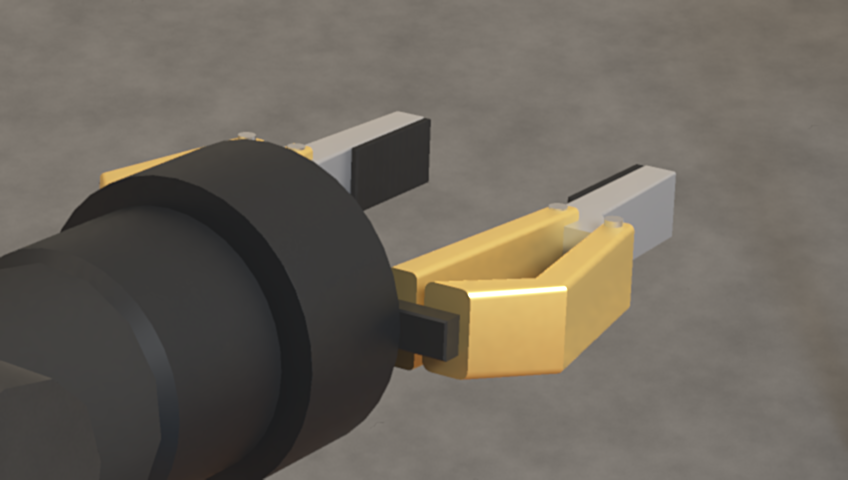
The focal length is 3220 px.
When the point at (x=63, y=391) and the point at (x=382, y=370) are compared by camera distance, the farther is the point at (x=382, y=370).
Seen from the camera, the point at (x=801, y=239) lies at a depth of 244 centimeters.
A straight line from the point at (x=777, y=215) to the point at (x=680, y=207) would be 7 centimeters long.
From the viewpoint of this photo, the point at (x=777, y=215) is 247 centimeters away.
